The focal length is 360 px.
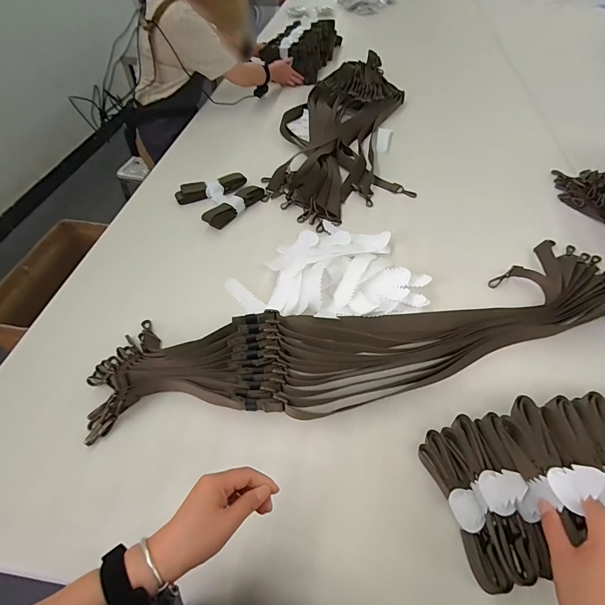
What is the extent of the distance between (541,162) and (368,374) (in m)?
0.93

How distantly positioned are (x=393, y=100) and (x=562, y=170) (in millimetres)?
653

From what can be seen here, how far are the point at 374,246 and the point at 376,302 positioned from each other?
16.3cm

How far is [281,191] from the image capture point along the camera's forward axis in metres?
1.03

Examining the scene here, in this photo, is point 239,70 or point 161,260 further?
point 239,70

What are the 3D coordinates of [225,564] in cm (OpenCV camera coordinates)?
(-9.8, 33.5, 46.0)

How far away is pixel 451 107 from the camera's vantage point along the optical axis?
135.3 cm

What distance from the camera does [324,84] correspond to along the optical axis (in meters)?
1.39

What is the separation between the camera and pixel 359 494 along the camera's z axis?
0.53 meters

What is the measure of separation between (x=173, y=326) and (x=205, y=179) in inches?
18.26

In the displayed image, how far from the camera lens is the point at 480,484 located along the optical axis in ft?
1.53

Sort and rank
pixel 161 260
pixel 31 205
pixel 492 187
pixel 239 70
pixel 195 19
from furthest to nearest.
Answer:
pixel 31 205, pixel 239 70, pixel 195 19, pixel 492 187, pixel 161 260

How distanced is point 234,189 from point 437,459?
832mm

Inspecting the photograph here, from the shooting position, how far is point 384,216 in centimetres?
96.0

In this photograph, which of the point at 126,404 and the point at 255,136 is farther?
the point at 255,136

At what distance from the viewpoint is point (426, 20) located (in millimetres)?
2120

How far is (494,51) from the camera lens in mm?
1693

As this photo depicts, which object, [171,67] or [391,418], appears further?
[171,67]

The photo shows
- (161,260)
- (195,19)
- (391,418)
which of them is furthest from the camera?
(195,19)

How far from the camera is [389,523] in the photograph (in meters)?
0.51

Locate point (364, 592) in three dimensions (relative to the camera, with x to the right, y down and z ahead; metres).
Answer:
(0.080, 0.376, 0.467)

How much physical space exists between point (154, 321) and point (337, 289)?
0.39m

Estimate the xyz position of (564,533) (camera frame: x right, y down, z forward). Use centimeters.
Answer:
(27.2, 24.0, 37.4)
